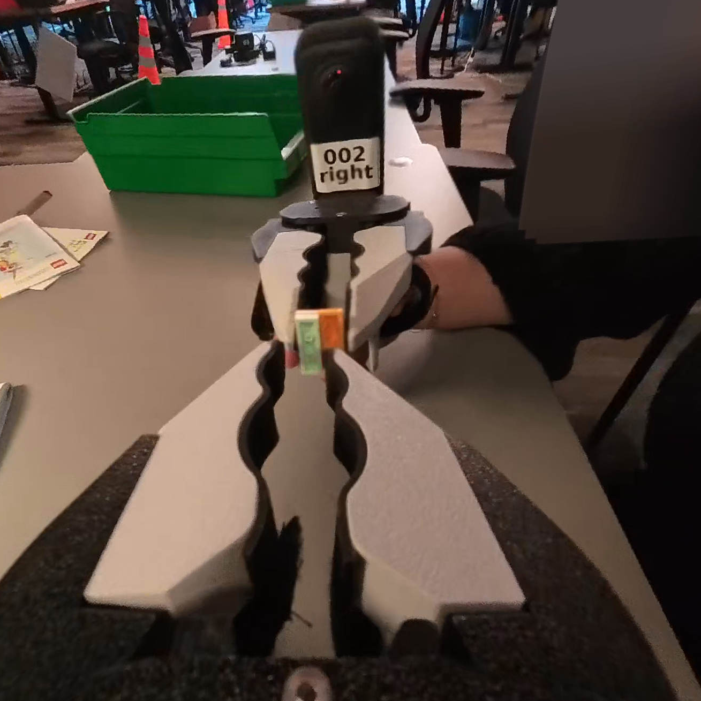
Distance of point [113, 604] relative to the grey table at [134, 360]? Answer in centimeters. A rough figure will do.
33
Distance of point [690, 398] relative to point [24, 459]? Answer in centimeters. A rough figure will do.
41
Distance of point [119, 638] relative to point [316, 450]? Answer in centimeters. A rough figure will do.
24
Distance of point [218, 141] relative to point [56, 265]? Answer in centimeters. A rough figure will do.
25
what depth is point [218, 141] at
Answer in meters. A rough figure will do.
0.56
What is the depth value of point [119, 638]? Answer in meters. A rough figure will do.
0.05
